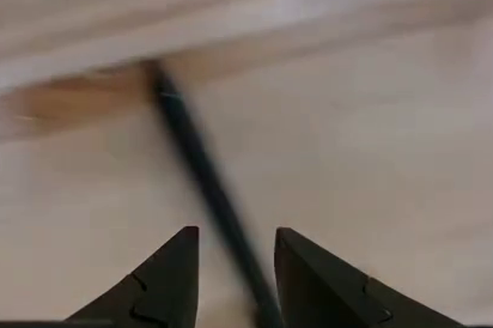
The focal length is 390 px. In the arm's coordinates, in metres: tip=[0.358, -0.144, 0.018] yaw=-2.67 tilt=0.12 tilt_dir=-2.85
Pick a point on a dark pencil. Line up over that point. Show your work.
Dark pencil: pixel (211, 199)
Where the gripper would land: (227, 204)
Gap right in the image ≈ -0.006 m
Gap up in the image ≈ 0.002 m
Image right, in the arm's axes = (cos(yaw), sin(yaw)) = (cos(-2.67), sin(-2.67)) = (-0.891, -0.454)
Image up, in the arm's axes = (-sin(yaw), cos(yaw)) = (0.454, -0.891)
Move = gap right × image right + gap up × image up = -0.006 × (-0.891, -0.454) + 0.002 × (0.454, -0.891) = (0.006, 0.001) m
New position = tip + move = (0.358, -0.144) + (0.006, 0.001) = (0.364, -0.143) m
Length of the move = √(0.006² + 0.001²) = 0.006 m
Lined up before moving (within 0.02 m)? 0.006 < 0.02, so yes
